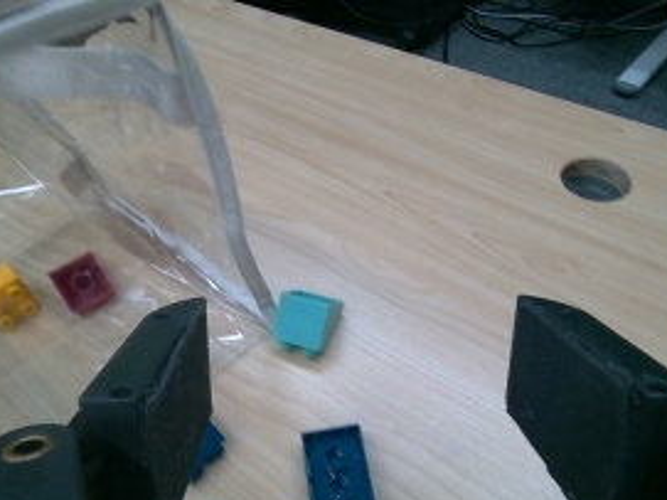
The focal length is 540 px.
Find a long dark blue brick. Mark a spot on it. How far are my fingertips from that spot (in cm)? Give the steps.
Where the fingertips would meet: at (356, 327), depth ≈ 11.2 cm
Long dark blue brick: at (340, 491), depth ≈ 26.8 cm
Ahead = object depth - fingertip depth = 26.8 - 11.2 = 15.6 cm
Right of the fingertips ≈ 0.5 cm
Down from the fingertips ≈ 9.1 cm
Distance = √(ahead² + right² + down²) = √(15.6² + 0.5² + 9.1²) = 18.1 cm
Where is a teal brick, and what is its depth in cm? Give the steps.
Position in the image: (306, 323)
Opposite edges: (277, 315), (334, 331)
Apparent span = √((334 - 277)² + (331 - 315)²) = 59 px
True span ≈ 3.5 cm
Depth = focal length · true span / apparent span = 540 · 3.5 / 59 = 32.0 cm
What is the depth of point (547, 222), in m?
0.376
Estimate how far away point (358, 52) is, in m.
0.537
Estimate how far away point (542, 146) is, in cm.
42.7
